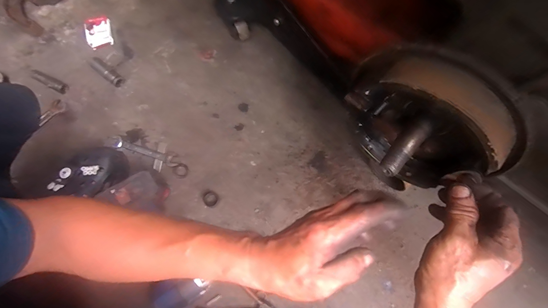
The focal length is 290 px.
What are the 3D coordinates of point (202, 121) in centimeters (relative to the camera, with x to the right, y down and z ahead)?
(-15.5, -7.0, 63.0)

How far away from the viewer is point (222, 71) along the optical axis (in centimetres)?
65.9

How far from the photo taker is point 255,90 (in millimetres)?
649

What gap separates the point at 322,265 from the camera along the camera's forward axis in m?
0.243

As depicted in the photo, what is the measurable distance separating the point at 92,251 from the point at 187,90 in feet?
1.409

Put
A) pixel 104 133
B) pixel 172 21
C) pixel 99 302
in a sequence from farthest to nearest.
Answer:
1. pixel 172 21
2. pixel 104 133
3. pixel 99 302

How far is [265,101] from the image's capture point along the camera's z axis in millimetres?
643

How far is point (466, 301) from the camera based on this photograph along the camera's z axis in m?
0.259

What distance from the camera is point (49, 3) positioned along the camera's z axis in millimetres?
687

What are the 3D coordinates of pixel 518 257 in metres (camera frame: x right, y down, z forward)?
(0.211, 0.090, 0.251)

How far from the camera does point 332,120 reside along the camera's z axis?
63.3cm

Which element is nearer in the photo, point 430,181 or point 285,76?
point 430,181

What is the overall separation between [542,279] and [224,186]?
0.658 meters

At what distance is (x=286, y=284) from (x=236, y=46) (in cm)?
54.8

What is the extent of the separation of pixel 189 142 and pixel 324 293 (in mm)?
455

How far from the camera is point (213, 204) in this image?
0.595 meters

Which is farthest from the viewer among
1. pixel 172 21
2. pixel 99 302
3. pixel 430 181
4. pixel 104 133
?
pixel 172 21

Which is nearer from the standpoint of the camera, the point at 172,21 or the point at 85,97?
the point at 85,97

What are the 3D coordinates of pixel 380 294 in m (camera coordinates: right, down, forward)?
(0.206, 0.273, 0.563)

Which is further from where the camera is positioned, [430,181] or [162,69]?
[162,69]

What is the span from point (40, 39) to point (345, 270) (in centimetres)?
80.3

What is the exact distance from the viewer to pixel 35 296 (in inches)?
19.05

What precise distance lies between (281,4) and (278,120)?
0.734 feet
